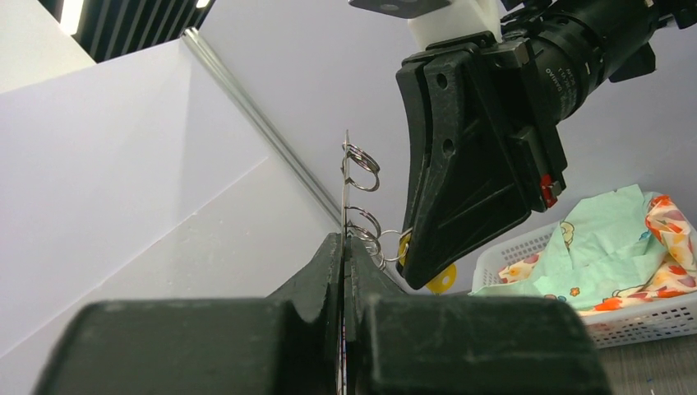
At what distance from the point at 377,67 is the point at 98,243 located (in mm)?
626

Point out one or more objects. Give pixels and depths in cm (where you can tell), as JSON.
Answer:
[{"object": "yellow key", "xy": [441, 280], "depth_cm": 21.2}, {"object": "basket", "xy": [526, 251], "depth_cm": 75.0}, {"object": "keyring", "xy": [363, 157]}]

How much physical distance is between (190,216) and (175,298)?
170 mm

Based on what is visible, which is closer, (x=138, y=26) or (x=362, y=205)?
(x=362, y=205)

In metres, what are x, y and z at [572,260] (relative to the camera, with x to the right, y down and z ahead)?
(0.406, 0.110, 0.637)

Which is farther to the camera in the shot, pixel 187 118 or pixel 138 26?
pixel 138 26

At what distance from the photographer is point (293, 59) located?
0.809 m

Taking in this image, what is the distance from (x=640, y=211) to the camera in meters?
0.591

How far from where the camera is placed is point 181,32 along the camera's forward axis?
10.617ft

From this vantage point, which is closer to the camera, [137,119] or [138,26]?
[137,119]

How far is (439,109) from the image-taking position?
17.5 centimetres

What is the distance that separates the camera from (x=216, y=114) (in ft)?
2.856

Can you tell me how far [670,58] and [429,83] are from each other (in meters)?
0.583

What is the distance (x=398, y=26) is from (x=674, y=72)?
1.451 feet

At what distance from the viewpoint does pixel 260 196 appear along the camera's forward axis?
0.875m

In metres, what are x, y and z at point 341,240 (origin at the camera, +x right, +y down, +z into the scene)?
(-0.003, 0.015, 0.133)

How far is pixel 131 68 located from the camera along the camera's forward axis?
77.4cm

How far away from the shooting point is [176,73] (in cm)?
83.9
